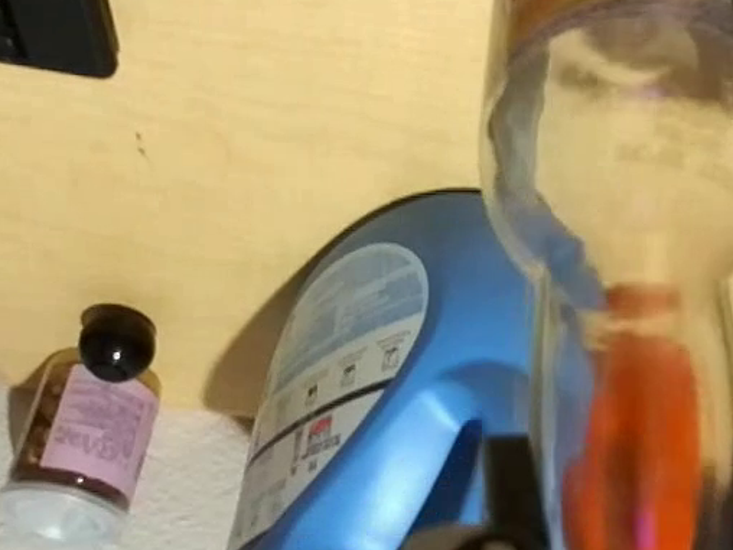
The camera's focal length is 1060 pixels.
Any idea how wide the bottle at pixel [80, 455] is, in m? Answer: 0.079m
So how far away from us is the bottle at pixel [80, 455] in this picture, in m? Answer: 0.696m
